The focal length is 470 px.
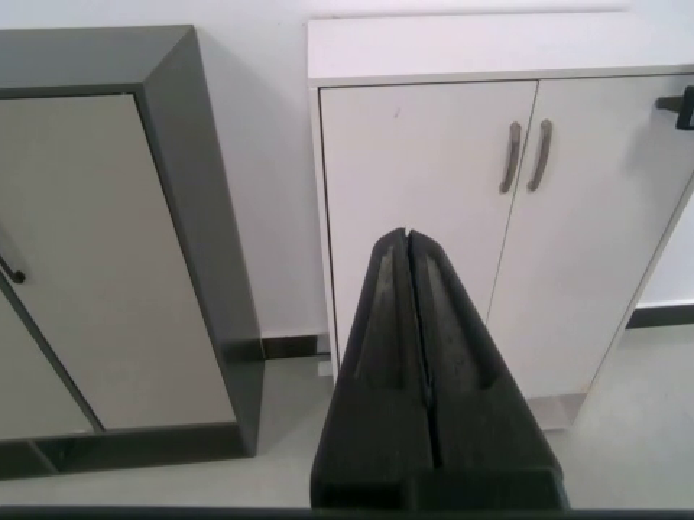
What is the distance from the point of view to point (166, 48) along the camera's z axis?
616mm

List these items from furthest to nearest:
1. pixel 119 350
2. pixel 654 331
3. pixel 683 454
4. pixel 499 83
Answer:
pixel 654 331
pixel 683 454
pixel 119 350
pixel 499 83

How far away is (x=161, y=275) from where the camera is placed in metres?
0.662

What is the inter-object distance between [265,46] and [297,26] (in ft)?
0.195

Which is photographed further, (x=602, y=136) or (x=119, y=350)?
(x=119, y=350)

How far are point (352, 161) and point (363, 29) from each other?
0.235 metres

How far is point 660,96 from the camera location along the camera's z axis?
54.0 cm

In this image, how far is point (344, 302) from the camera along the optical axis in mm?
721

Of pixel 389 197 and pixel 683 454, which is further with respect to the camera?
pixel 683 454

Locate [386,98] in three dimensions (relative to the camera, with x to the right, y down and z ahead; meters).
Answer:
(0.043, -0.177, 0.527)

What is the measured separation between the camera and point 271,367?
1.150 meters

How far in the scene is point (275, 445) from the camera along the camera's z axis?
1.017 meters

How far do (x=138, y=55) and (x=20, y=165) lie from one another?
0.185 metres

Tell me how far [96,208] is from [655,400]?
1.150 m

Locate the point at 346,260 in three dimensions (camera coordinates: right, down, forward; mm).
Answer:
(-2, 1, 672)

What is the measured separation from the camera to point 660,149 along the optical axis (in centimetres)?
58.3

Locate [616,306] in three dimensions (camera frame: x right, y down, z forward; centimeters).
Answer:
(43.7, 7.6, 76.1)

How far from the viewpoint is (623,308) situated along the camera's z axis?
761 mm

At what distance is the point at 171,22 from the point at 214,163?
0.701ft

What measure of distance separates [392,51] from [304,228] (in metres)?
0.453

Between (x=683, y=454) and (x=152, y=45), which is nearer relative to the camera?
(x=152, y=45)

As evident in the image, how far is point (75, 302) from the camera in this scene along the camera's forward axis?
688 millimetres

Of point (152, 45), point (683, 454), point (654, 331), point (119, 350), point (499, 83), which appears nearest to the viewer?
point (499, 83)
